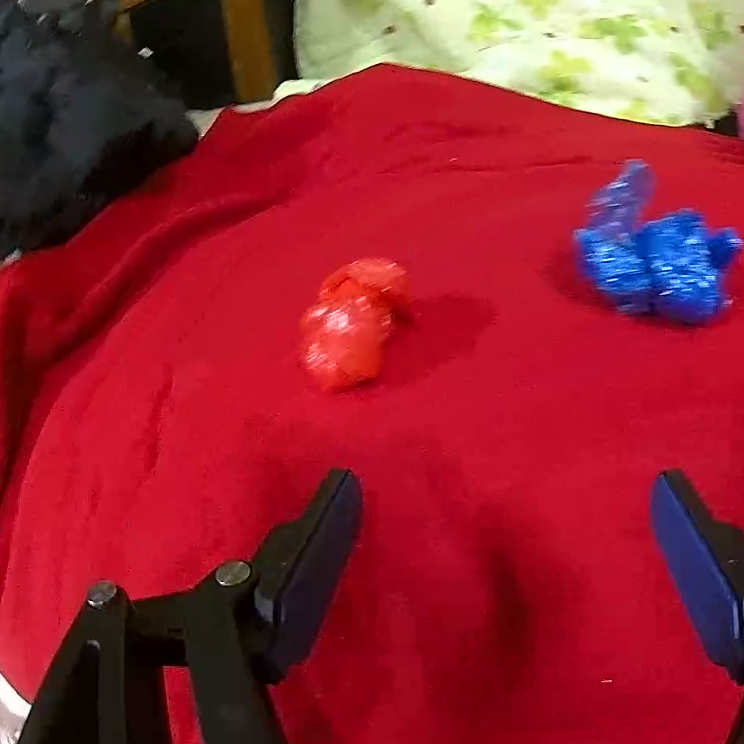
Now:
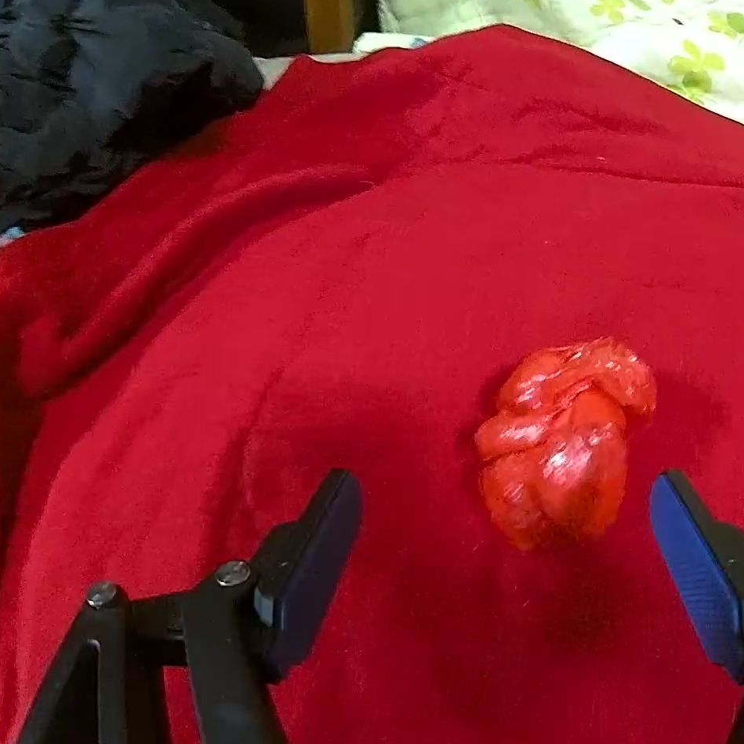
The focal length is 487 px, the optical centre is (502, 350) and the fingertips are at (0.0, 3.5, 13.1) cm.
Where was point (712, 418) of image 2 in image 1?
[482, 315]
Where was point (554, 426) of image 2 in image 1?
[329, 303]
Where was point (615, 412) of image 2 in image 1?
[366, 292]
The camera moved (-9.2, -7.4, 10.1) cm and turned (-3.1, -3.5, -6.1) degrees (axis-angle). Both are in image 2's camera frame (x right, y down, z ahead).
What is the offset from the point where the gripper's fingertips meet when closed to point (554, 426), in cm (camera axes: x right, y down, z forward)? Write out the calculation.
Same point in image 1: (329, 303)
Lens distortion: small
With the camera's turn undone = (329, 303) rotated by (3.1, 3.5, 6.1) degrees = (368, 261)
Parallax in x = 368 - 554 = -186 px
Pixels from centre = 368 - 502 = -134 px
Depth = (focal length * move right - pixels from centre * move ahead) / parallax = (487 * (-9.2) - (-134) * 10.1) / (-186) = (-4480.4 - (-1353.4)) / (-186) = -3127 / (-186) = 16.8 cm
Right of the camera = (x - centre x) * depth / focal length = (554 - 502) * 16.8 / 487 = 1.8 cm
Down from the camera = (y - centre y) * depth / focal length = (426 - 350) * 16.8 / 487 = 2.6 cm
From the fingertips = (right, down, depth) - fingertips = (1.8, 2.6, 16.8) - (0.0, 3.5, 13.1) = (1.8, -0.9, 3.7) cm
If I closed now, would that point be between the fingertips? no
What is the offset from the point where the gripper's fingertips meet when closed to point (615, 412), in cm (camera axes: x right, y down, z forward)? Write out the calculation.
Same point in image 1: (366, 292)
Lens distortion: small
With the camera's turn undone = (366, 292) rotated by (3.1, 3.5, 6.1) degrees = (405, 254)
Parallax in x = 405 - 615 = -210 px
Pixels from centre = 405 - 502 = -97 px
Depth = (focal length * move right - pixels from centre * move ahead) / parallax = (487 * (-9.2) - (-97) * 10.1) / (-210) = (-4480.4 - (-979.7)) / (-210) = -3500.7 / (-210) = 16.7 cm
Right of the camera = (x - centre x) * depth / focal length = (615 - 502) * 16.7 / 487 = 3.9 cm
Down from the camera = (y - centre y) * depth / focal length = (412 - 350) * 16.7 / 487 = 2.1 cm
From the fingertips = (right, down, depth) - fingertips = (3.9, 2.1, 16.7) - (0.0, 3.5, 13.1) = (3.9, -1.4, 3.6) cm
If I closed now, would that point be between the fingertips? no
